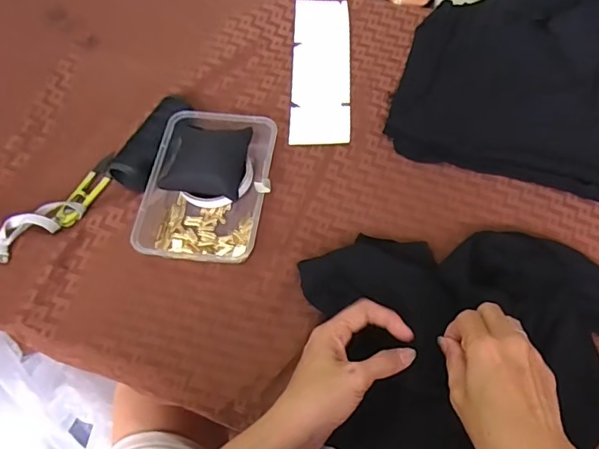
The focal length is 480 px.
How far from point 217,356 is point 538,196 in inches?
14.87

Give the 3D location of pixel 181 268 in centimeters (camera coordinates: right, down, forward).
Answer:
(-11.9, 4.7, 51.5)

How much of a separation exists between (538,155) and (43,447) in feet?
2.278

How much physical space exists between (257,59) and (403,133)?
0.714 ft

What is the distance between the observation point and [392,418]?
401mm

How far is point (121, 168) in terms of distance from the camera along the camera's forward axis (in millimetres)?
531

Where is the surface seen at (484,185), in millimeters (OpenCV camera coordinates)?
(208, -44, 516)

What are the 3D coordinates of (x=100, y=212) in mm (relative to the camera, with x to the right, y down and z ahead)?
(-206, -12, 545)

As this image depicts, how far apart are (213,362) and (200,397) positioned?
0.033m

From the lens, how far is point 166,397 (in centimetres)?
45.4

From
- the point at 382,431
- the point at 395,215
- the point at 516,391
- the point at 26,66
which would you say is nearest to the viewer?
the point at 516,391

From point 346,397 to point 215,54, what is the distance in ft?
1.524

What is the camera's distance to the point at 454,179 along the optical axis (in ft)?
1.725

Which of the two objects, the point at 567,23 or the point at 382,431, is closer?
the point at 382,431

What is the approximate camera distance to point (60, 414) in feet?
2.346

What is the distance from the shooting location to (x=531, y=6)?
0.576 metres

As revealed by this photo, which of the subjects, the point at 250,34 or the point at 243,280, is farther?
the point at 250,34

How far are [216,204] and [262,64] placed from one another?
0.690 ft

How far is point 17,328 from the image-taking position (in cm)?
49.0

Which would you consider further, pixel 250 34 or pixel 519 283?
pixel 250 34

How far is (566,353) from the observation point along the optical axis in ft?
1.343

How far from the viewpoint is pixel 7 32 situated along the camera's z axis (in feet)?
3.280

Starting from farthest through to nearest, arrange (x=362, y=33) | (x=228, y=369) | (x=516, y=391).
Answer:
(x=362, y=33)
(x=228, y=369)
(x=516, y=391)
